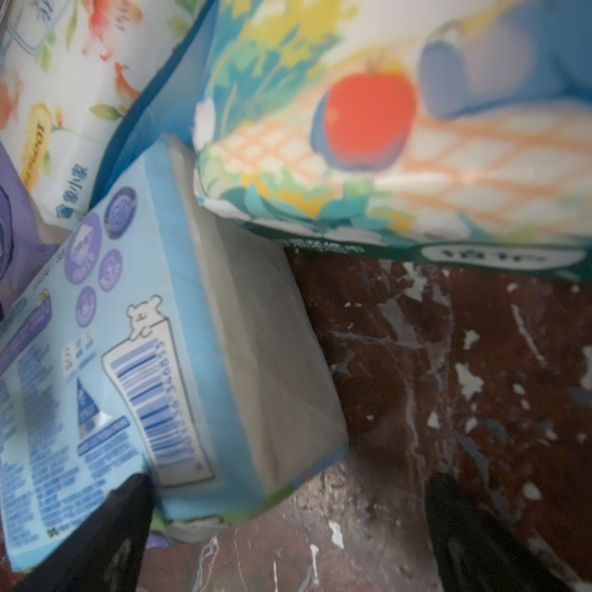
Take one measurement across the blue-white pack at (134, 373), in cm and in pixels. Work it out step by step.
Physical size ≈ 9.3 cm
Edges: (78, 227), (198, 539)
Size in the image = sqrt((198 - 78)^2 + (539 - 227)^2) = 334 px
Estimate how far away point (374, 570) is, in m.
0.11
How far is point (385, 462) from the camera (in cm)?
10.9
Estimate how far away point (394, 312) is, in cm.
11.1
